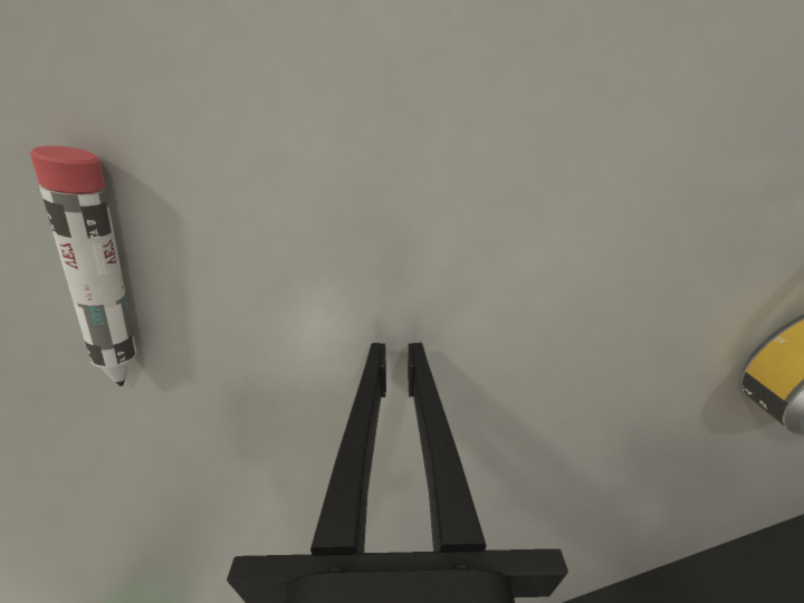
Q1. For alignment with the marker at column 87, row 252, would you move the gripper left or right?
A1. Left

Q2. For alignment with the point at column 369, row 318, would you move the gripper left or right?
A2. Left

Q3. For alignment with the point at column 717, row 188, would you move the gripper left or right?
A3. Right

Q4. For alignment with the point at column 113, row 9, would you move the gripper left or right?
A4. Left

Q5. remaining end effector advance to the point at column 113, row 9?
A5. 0.6cm

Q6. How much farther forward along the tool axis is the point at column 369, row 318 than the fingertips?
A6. 0.7cm

